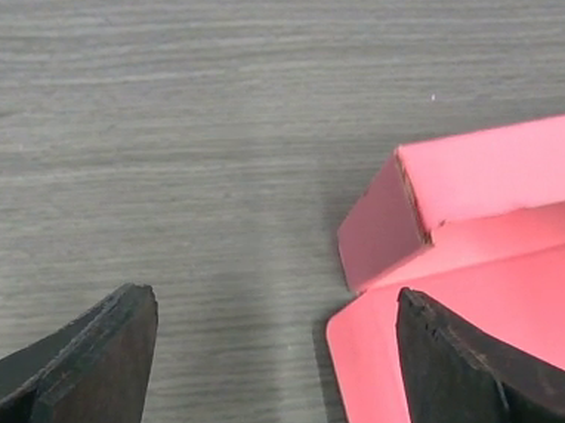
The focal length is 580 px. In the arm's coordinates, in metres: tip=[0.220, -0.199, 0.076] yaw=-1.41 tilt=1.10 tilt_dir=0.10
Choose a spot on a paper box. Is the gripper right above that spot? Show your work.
Paper box: pixel (553, 277)
Spot straight below the gripper: (255, 324)
Offset right in the picture ≈ 0.112 m
Offset up in the picture ≈ 0.018 m
Picture right, in the arm's axes = (cos(yaw), sin(yaw)) = (cos(-1.41), sin(-1.41)) = (0.160, -0.987)
Picture up, in the arm's axes = (-sin(yaw), cos(yaw)) = (0.987, 0.160)
Move = offset right × picture right + offset up × picture up = 0.112 × (0.160, -0.987) + 0.018 × (0.987, 0.160) = (0.036, -0.108) m
Target = tip + move = (0.220, -0.199) + (0.036, -0.108) = (0.256, -0.307) m
Length of the move = √(0.036² + (-0.108)²) = 0.114 m
Lined up (within 0.02 m)? 0.114 ≥ 0.02, so no
